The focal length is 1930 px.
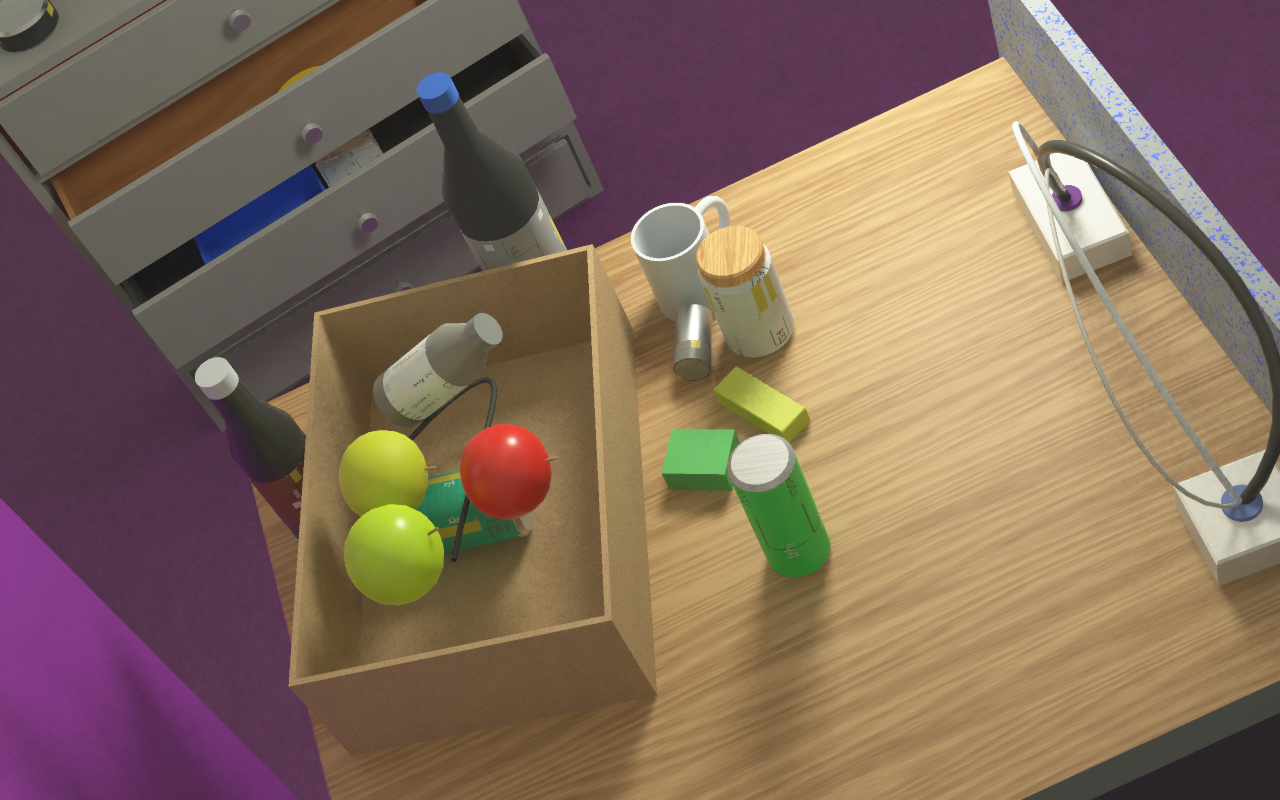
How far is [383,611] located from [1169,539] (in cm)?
65.0

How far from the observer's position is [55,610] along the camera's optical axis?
1841 millimetres

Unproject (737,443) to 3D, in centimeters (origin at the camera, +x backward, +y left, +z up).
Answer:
(-163.2, -8.2, -3.7)

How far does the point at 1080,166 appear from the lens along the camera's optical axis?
1.674 m

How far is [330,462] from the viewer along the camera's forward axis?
166.0 cm

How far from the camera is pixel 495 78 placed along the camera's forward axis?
9.188 feet

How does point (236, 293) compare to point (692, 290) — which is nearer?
point (692, 290)

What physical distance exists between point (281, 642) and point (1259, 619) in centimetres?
159.9

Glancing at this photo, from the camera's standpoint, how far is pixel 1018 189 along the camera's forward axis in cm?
168.1

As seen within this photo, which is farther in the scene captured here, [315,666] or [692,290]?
[692,290]

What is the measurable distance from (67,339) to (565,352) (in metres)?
1.677

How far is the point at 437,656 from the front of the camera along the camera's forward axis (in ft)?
4.787

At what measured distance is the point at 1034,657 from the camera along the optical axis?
4.747 feet

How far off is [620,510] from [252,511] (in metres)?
1.419

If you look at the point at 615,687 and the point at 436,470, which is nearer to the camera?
the point at 615,687

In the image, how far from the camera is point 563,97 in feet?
8.747

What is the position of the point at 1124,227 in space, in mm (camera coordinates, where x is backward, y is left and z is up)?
(-1621, -406, 145)
